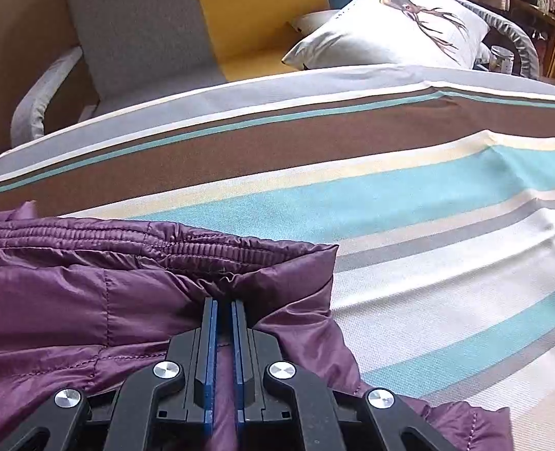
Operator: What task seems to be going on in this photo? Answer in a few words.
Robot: handling a purple garment
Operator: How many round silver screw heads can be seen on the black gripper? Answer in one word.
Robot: Four
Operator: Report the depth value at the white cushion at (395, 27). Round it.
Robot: 0.47m.
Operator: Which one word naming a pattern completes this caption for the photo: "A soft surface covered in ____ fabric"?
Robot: striped
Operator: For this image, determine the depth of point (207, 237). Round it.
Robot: 0.13m.
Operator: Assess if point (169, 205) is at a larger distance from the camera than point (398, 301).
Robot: Yes.
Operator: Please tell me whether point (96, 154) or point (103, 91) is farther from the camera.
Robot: Point (103, 91).
